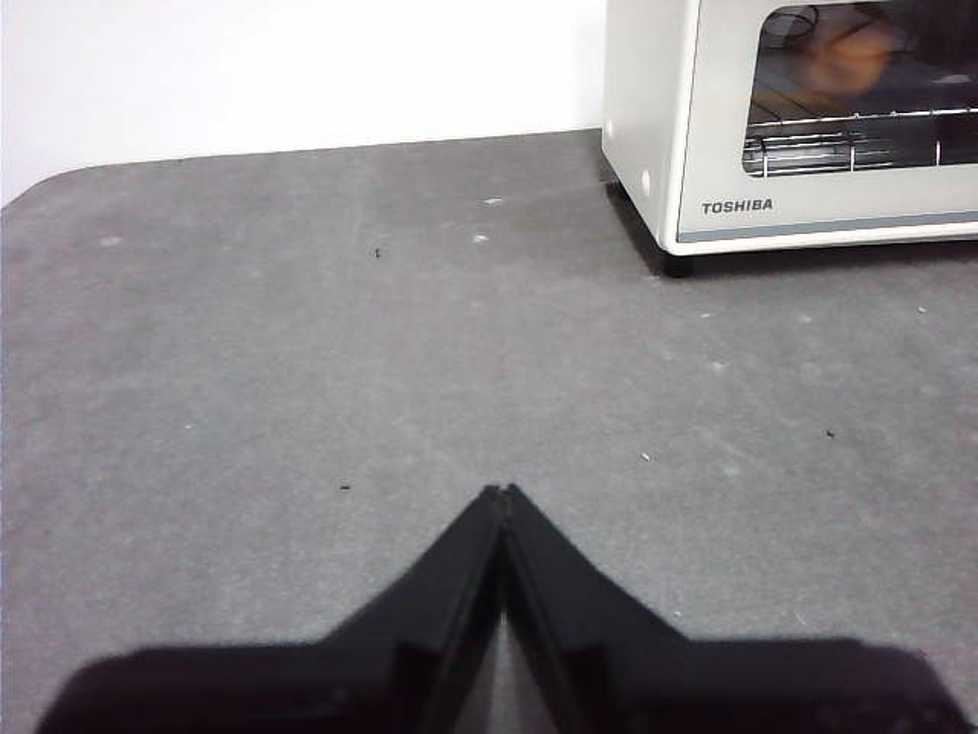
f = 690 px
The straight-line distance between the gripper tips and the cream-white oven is 32.0 cm.
